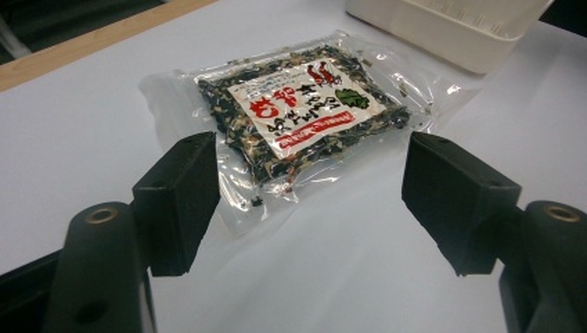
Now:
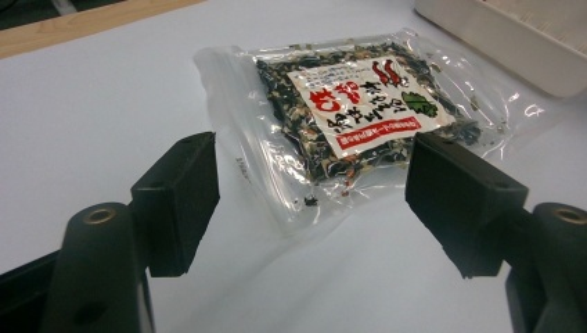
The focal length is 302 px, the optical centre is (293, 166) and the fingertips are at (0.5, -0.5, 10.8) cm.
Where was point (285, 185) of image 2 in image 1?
[233, 190]
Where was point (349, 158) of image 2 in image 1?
[290, 158]
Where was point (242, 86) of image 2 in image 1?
[186, 106]
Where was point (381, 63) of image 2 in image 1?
[315, 65]
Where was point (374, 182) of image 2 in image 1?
[314, 175]
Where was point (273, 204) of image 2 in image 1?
[223, 210]
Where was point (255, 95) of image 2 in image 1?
[198, 112]
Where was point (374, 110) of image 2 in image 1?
[310, 110]
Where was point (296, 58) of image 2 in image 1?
[236, 73]
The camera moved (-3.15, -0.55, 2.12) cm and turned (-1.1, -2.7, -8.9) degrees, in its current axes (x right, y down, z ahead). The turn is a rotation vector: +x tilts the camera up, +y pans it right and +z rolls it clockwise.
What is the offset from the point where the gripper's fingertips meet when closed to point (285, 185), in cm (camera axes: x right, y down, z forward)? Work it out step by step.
In image 1: (233, 190)
Lens distortion: small
Without the rotation = (233, 190) rotated by (1.1, 2.7, 8.9) degrees = (245, 176)
Shift in x = 245 − 285 = -40 px
Pixels from centre = 245 − 293 = -48 px
Depth = (focal length × move right − pixels from centre × move ahead) / shift = (302 × (-3.15) − (-48) × 2.12) / (-40) = (-951.3 − (-101.76)) / (-40) = -849.54 / (-40) = 21.2 cm
Right of the camera = (x − centre x) × depth / focal length = (285 − 293) × 21.2 / 302 = -0.6 cm
Down from the camera = (y − centre y) × depth / focal length = (185 − 166) × 21.2 / 302 = 1.3 cm
Offset = (right, down, depth) − fingertips = (-0.6, 1.3, 21.2) − (0.5, -0.5, 10.8) = (-1.1, 1.8, 10.4) cm
Between the fingers? no
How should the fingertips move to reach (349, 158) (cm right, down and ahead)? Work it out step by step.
In image 1: (290, 158)
Lens distortion: small
Without the rotation = (290, 158) rotated by (1.1, 2.7, 8.9) degrees = (306, 153)
Shift in x = 306 − 349 = -43 px
Pixels from centre = 306 − 293 = 13 px
Depth = (focal length × move right − pixels from centre × move ahead) / shift = (302 × (-3.15) − 13 × 2.12) / (-43) = (-951.3 − 27.56) / (-43) = -978.86 / (-43) = 22.8 cm
Right of the camera = (x − centre x) × depth / focal length = (349 − 293) × 22.8 / 302 = 4.2 cm
Down from the camera = (y − centre y) × depth / focal length = (158 − 166) × 22.8 / 302 = -0.6 cm
Offset = (right, down, depth) − fingertips = (4.2, -0.6, 22.8) − (0.5, -0.5, 10.8) = (3.7, -0.1, 12.0) cm
Between the fingers? no
